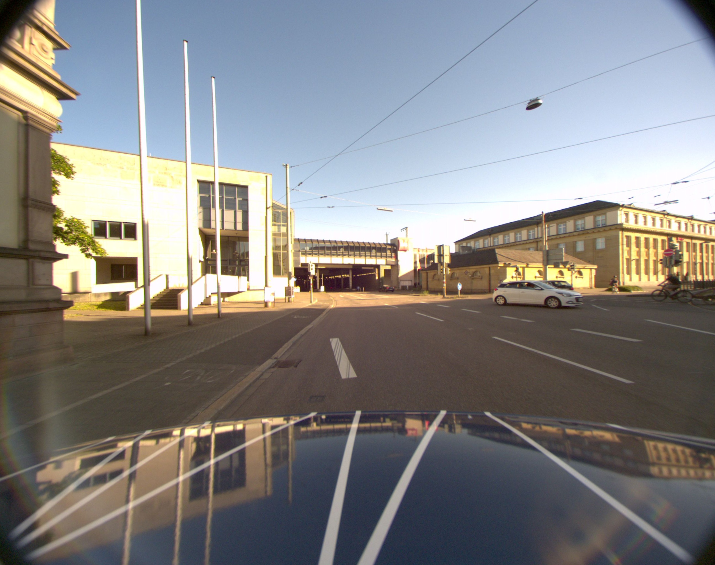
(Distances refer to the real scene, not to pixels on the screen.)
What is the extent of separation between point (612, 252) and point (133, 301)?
60.5 meters

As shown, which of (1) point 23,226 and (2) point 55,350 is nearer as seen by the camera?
(1) point 23,226

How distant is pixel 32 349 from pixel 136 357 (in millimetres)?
1575

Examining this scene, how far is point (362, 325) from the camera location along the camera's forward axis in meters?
9.79

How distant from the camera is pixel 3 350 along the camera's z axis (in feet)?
12.5

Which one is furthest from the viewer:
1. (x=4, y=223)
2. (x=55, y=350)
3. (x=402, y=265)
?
(x=402, y=265)

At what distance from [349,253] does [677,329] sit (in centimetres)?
4437

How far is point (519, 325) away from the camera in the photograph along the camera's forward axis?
8.67 meters

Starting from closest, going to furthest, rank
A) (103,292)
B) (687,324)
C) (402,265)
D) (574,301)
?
(687,324) < (574,301) < (103,292) < (402,265)

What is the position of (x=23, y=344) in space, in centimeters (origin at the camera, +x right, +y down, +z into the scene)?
(-541, 95, 404)

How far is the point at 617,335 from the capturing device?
684 centimetres

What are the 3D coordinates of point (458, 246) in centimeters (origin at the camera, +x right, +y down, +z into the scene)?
(2877, -1120, 7296)

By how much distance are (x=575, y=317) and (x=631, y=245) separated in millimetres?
48566

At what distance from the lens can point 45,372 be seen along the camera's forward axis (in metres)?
4.24

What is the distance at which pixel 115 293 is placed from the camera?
18610mm

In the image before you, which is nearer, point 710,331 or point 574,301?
point 710,331

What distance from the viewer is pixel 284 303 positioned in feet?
64.1

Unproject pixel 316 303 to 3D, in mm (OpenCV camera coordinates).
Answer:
(-3515, 1493, 20968)

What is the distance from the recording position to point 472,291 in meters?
34.6

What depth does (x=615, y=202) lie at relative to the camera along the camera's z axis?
47124 mm

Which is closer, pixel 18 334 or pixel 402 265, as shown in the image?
pixel 18 334

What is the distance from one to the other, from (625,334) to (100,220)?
29023 mm

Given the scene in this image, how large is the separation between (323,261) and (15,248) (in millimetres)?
43884
